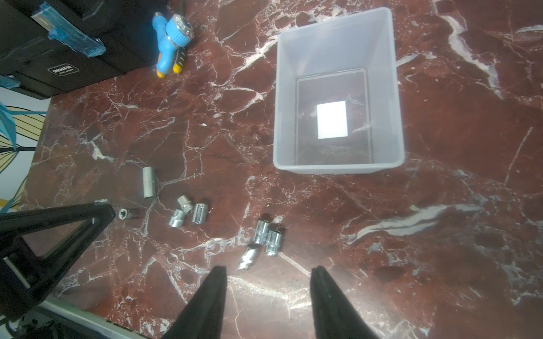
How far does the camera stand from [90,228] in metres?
0.186

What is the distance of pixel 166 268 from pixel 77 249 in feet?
0.435

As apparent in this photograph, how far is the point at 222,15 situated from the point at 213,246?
1.213 feet

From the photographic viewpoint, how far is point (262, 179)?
263 millimetres

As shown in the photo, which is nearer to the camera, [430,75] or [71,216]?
[71,216]

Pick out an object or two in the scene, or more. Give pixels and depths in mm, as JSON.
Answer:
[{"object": "desktop", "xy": [440, 205], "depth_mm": 197}]

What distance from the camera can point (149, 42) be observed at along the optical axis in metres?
0.344

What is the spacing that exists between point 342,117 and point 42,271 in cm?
32.2

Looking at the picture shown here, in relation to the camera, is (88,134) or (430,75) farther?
(88,134)

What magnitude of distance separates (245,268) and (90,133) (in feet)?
1.395

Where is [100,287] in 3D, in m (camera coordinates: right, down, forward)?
(-0.274, 0.185, 0.315)

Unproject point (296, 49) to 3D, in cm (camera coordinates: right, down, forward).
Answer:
(3.6, -13.1, 22.9)

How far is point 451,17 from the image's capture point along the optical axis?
227mm

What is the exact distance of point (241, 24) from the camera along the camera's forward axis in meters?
0.329

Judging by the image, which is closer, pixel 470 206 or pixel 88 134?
pixel 470 206

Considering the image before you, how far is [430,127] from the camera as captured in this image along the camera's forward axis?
0.213 metres

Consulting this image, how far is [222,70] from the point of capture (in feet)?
1.057

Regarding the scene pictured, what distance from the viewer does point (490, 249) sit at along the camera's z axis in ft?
0.589
